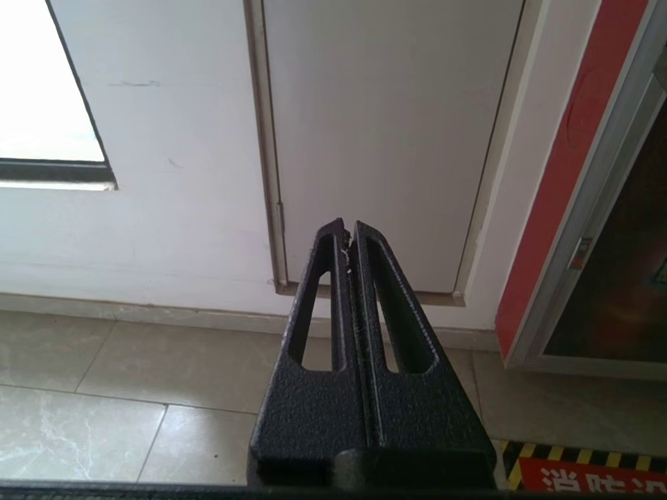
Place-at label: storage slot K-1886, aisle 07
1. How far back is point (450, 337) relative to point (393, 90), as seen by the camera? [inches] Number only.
16.9
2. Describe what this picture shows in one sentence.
A black two-fingered gripper points toward a white wall with a pale door panel, with a red-framed cabinet on the right and a tiled floor below.
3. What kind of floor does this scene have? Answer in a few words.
Light-coloured tiles
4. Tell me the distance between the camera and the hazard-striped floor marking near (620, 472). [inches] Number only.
46.0
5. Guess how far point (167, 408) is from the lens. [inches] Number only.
50.5
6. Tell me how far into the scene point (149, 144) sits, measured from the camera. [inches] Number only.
43.1
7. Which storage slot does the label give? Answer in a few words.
Slot K-1886
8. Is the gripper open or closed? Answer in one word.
Closed
